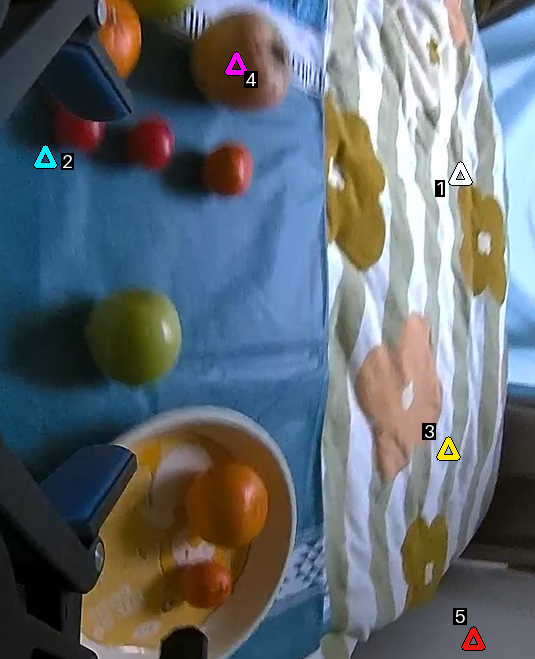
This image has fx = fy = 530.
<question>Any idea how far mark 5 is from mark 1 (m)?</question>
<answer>1.087</answer>
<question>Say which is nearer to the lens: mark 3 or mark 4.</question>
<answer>mark 4</answer>
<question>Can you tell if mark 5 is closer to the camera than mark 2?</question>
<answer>No.</answer>
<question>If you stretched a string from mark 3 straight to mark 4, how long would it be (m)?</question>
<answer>0.950</answer>
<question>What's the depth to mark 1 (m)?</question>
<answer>1.083</answer>
